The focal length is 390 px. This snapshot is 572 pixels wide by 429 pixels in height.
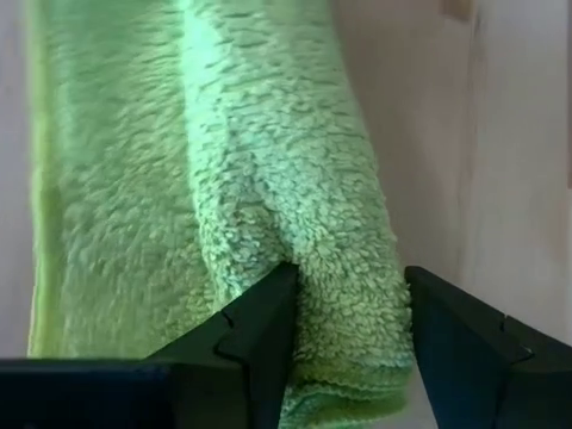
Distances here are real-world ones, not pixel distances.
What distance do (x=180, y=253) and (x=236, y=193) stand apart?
2.6cm

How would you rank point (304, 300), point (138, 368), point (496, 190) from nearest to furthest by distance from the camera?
point (138, 368), point (304, 300), point (496, 190)

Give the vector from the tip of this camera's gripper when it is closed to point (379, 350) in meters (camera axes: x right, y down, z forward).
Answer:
(0.001, 0.011, -0.021)

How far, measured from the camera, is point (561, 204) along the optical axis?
129 mm

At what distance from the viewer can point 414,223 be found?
0.402ft

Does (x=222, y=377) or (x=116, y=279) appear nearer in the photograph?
(x=222, y=377)

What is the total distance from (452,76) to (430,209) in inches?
1.92

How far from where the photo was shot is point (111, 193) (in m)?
0.108

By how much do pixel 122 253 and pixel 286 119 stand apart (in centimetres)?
5.6

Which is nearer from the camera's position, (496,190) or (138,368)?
(138,368)

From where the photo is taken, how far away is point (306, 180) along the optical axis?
9.2 centimetres

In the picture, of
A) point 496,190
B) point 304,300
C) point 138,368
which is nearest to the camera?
point 138,368

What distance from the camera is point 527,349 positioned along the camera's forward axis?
59 mm

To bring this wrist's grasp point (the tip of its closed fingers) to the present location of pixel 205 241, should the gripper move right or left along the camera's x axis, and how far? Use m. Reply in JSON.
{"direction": "left", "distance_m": 0.040}

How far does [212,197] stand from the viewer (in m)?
0.095

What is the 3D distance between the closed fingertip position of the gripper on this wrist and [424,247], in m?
0.030

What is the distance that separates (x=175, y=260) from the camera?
0.106 meters

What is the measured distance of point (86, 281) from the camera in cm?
10.5

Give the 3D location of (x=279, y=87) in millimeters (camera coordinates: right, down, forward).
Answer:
(-1, -31, 95)

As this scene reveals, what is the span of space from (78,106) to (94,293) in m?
0.051

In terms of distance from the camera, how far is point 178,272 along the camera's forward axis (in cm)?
10.6

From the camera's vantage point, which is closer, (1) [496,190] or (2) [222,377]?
(2) [222,377]

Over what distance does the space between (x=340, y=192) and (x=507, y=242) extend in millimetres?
72

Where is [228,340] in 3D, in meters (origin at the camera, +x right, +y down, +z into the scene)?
(-0.009, 0.021, 0.064)

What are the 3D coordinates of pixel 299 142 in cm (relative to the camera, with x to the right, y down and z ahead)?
(0.3, -1.7, 9.3)
